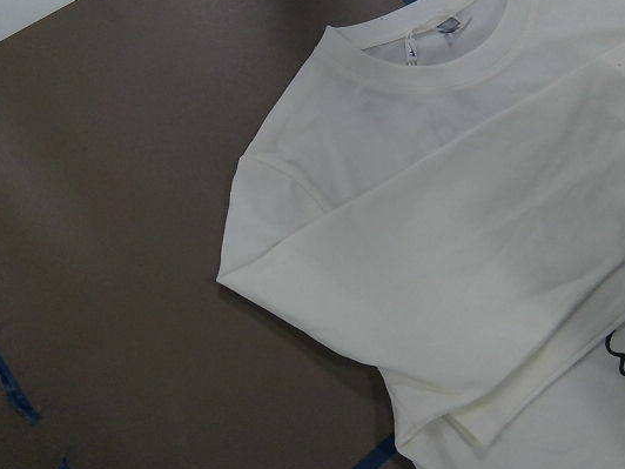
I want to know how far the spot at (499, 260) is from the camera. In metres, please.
0.373 m
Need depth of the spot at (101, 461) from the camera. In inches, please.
12.8 in
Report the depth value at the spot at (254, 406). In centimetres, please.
33.8 cm
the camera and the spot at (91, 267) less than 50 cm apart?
yes
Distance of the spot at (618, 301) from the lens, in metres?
0.368 m
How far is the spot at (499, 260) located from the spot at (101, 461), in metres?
0.282 m
